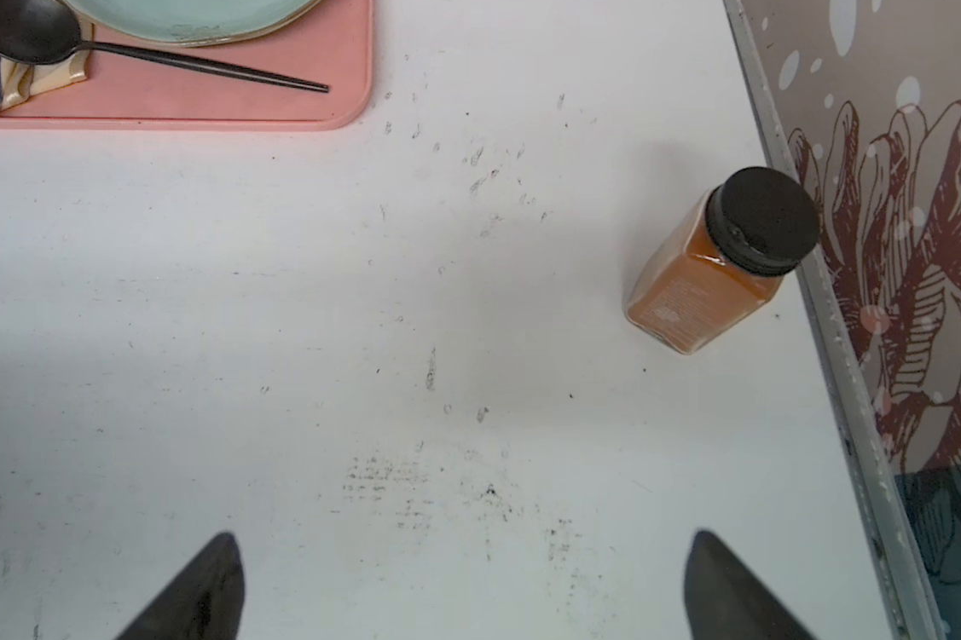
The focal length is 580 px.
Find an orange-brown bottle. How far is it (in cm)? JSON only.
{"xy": [740, 242], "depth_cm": 23.3}
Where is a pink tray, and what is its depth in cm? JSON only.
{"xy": [132, 93], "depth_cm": 35.4}
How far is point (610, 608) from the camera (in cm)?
26.1
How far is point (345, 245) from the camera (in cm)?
32.7
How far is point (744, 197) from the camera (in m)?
0.238
